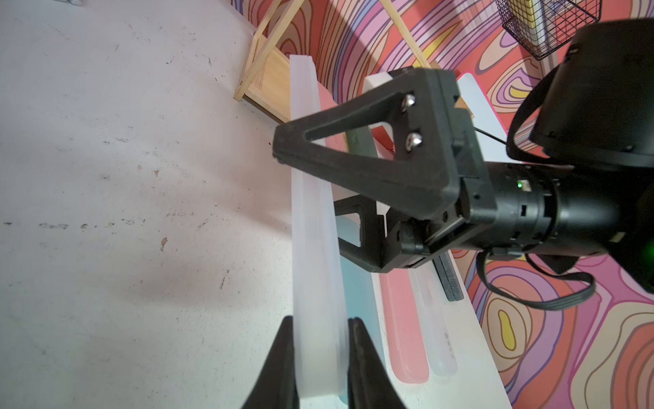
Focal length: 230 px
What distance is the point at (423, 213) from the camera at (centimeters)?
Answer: 9.7 cm.
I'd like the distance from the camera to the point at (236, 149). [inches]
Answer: 11.2 in.
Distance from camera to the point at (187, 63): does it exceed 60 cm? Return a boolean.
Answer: False
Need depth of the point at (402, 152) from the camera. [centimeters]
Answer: 11.0 cm.
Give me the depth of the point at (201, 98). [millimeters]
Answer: 279 mm.
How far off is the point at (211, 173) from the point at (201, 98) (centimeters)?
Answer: 10.2 cm.
